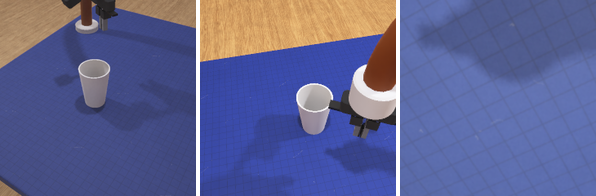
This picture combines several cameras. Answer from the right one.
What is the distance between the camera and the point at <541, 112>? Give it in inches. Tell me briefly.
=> Maybe 10.1 in.
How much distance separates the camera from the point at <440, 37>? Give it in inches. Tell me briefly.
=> 9.4 in from the camera.
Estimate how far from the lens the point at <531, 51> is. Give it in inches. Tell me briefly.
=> Maybe 9.3 in.
